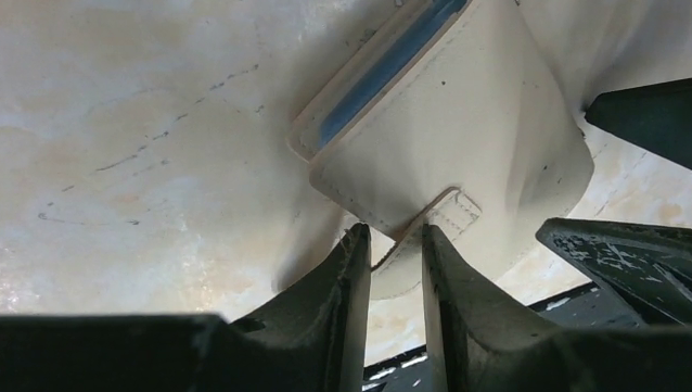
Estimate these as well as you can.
- depth of pixel (207,197): 14.4 centimetres
- pixel (514,207) camera range: 16.1 centimetres
- pixel (459,206) ↔ pixel (679,220) distance: 22.7 centimetres
